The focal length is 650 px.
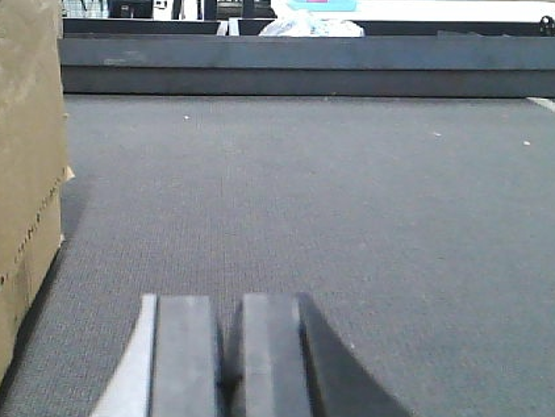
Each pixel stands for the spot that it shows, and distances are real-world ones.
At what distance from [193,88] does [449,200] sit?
1.452 feet

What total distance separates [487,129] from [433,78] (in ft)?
0.522

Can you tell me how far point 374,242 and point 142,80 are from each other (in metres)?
0.508

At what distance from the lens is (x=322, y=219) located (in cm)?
55.3

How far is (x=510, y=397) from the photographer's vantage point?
0.363 metres

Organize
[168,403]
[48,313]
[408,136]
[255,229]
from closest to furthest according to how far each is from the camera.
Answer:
[168,403] < [48,313] < [255,229] < [408,136]

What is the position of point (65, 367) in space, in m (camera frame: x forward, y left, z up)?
(0.362, 0.119, -0.089)

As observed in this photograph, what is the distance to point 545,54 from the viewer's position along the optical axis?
0.931 m

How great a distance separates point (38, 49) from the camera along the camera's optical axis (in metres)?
0.388

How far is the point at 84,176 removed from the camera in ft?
2.040

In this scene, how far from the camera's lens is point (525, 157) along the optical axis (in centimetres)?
71.7

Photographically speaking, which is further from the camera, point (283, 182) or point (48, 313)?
point (283, 182)

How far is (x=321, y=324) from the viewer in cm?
10.6

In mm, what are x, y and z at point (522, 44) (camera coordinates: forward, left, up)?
(921, -338, 229)

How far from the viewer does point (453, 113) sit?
0.858 metres

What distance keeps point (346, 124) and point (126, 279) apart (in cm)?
42.7

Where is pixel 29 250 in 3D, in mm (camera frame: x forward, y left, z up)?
(389, 152, -26)

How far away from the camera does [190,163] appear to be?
0.663m

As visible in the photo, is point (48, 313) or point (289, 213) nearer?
point (48, 313)

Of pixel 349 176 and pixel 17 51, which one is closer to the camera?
pixel 17 51

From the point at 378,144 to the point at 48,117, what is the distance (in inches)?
16.44

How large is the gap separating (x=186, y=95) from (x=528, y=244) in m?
0.536

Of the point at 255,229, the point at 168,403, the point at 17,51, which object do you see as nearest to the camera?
the point at 168,403
